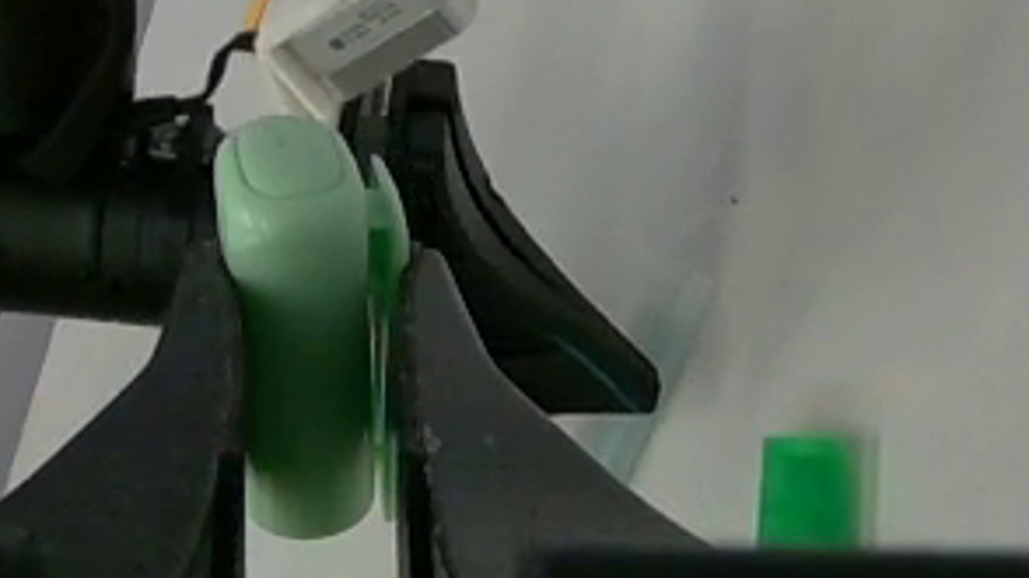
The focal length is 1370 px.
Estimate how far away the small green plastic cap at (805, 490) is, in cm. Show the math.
True size ≈ 2.8 cm
Edge pixels: (761, 490), (866, 490)
Size in pixels = 866 - 761 = 105 px
Depth = focal length * true size / size in pixels = 1370 * 2.8 / 105 = 36.5 cm
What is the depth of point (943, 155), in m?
0.391
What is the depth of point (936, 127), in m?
0.396
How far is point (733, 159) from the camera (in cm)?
45.6
